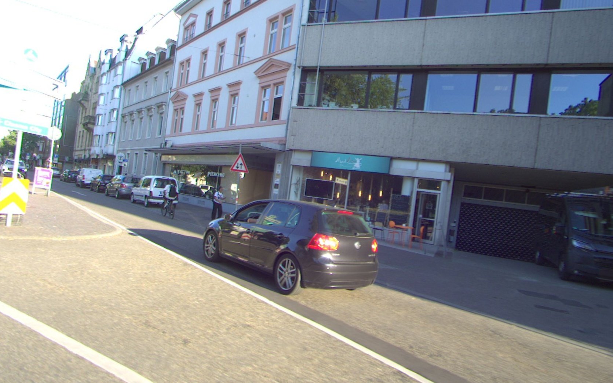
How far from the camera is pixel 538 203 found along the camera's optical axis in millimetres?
18315

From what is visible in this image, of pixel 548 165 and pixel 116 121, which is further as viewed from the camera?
pixel 116 121

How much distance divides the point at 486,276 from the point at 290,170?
10841 mm

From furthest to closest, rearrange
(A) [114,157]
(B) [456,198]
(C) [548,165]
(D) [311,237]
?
(A) [114,157] > (B) [456,198] > (C) [548,165] > (D) [311,237]

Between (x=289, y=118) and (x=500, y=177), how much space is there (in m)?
10.3

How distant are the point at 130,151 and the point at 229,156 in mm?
22403

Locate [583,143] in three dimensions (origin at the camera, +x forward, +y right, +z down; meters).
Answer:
(12.99, 10.23, -1.71)

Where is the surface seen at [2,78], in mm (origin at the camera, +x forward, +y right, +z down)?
(7556, -6062, -2173)

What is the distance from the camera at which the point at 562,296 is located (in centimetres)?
799

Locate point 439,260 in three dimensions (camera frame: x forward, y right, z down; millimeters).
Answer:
(11541, 4329, 2159)

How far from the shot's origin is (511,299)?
7.26 metres

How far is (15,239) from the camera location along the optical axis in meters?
7.24

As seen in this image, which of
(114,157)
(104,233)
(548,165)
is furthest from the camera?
(114,157)

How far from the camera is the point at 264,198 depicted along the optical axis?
22542mm

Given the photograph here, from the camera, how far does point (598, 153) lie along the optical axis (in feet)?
41.9

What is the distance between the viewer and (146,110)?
36667mm

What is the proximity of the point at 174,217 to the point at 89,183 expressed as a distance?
76.0 feet

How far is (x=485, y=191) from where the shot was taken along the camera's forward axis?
17003 millimetres

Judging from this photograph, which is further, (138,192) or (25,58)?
(138,192)

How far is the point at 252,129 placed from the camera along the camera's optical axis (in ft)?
70.0

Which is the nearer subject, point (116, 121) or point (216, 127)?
point (216, 127)

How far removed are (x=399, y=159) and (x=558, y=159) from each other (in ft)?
19.6

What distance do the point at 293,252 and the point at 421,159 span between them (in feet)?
36.7
